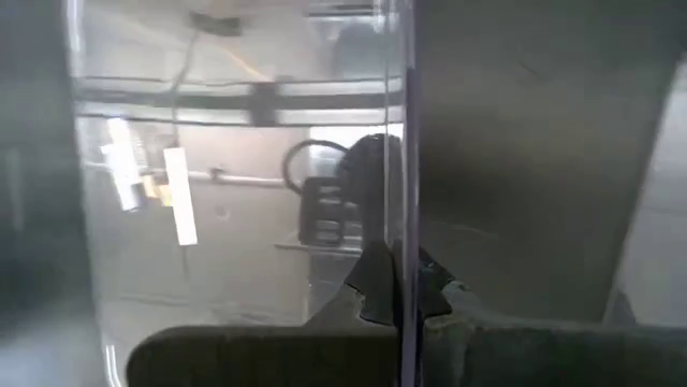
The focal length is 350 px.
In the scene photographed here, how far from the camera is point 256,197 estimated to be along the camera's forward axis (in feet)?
0.65

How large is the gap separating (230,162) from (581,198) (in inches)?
7.20

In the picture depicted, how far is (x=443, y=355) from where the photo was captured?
0.183 feet

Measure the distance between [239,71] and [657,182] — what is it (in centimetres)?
21.1

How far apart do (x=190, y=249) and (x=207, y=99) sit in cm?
9.0

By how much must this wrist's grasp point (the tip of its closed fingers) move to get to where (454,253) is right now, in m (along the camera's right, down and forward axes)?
(0.047, 0.011, 0.076)

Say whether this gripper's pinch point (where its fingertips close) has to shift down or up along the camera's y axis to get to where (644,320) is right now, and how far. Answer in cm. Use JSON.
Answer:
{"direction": "down", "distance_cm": 4.2}

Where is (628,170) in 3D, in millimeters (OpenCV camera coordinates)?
(130, -13, 159)

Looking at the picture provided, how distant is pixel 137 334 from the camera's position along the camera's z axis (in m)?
0.23

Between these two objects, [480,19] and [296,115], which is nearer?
[480,19]

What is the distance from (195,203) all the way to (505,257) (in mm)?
176

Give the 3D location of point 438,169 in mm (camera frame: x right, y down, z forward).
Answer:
(47, -15, 178)

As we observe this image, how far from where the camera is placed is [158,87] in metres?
0.20

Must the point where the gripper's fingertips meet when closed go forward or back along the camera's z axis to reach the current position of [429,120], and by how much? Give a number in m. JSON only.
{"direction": "forward", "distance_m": 0.065}

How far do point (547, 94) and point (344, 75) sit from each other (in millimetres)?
97

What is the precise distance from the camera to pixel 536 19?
0.510 feet

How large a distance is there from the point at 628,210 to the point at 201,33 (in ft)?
0.77

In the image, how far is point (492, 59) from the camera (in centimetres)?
16.3

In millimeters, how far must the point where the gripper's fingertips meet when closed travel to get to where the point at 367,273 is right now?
30

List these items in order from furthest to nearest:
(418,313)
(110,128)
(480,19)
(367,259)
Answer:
(110,128), (480,19), (367,259), (418,313)

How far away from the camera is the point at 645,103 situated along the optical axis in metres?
0.15

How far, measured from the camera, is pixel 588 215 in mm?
166

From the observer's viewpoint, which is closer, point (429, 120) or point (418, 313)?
point (418, 313)

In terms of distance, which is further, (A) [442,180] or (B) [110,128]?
(B) [110,128]

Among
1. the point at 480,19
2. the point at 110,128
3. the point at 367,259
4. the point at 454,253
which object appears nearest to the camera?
the point at 367,259

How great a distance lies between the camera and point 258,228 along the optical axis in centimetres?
20.0

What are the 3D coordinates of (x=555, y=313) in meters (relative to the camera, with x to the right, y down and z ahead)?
(0.109, 0.060, 0.179)
